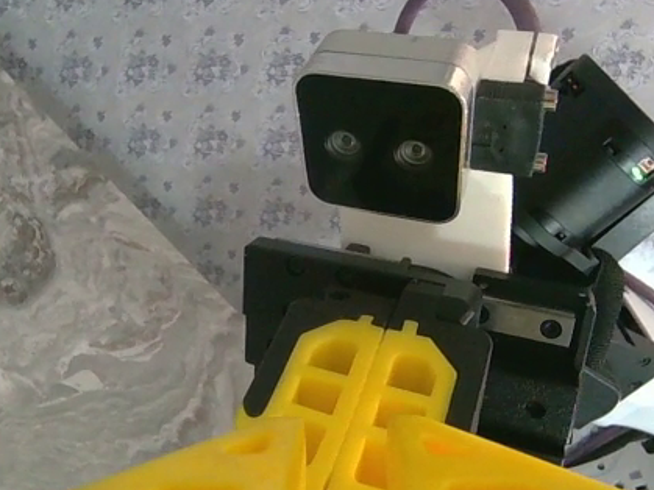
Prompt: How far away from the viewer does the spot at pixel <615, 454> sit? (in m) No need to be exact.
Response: 0.40

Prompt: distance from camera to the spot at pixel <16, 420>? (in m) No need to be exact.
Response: 0.45

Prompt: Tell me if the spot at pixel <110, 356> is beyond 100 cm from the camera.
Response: No

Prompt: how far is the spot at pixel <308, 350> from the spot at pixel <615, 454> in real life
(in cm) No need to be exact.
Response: 36

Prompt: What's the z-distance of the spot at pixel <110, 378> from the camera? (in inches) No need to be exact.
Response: 21

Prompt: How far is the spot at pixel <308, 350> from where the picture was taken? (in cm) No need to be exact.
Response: 12

